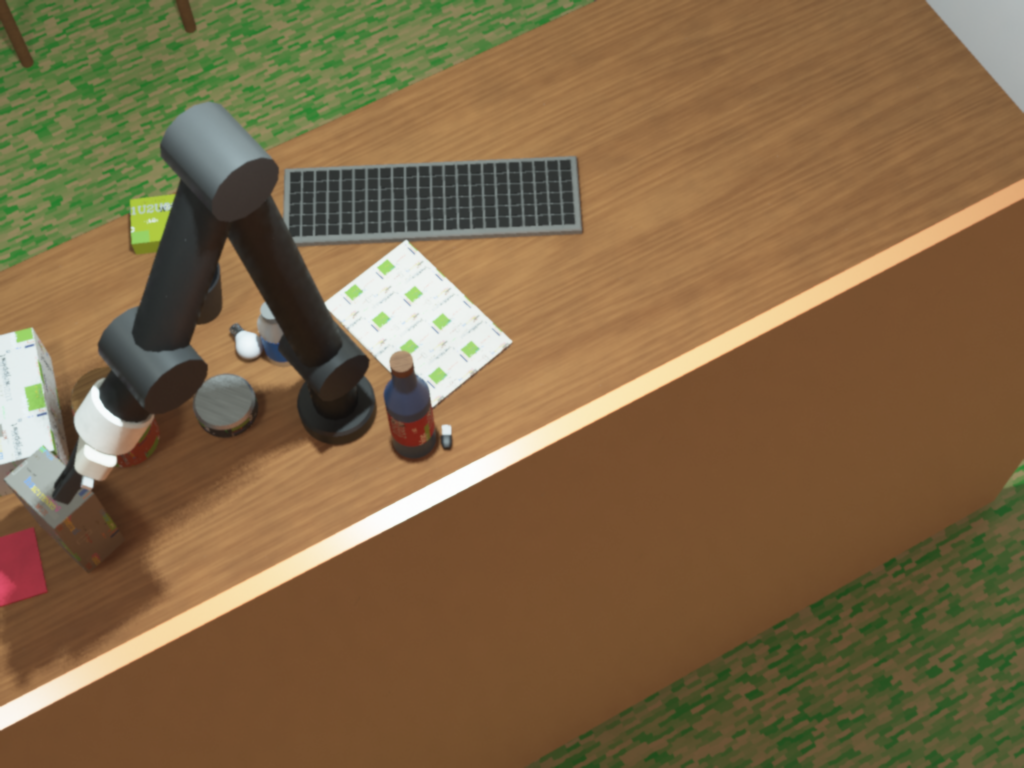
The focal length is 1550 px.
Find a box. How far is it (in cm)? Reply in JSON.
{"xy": [61, 521], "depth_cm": 188.6}
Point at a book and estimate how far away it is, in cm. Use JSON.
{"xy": [418, 321], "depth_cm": 217.8}
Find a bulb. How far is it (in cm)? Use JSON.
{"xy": [246, 342], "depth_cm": 213.7}
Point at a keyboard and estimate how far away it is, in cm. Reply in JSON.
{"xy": [432, 201], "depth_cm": 225.9}
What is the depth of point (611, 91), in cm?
236.3
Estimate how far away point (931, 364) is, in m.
2.052
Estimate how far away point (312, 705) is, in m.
1.886
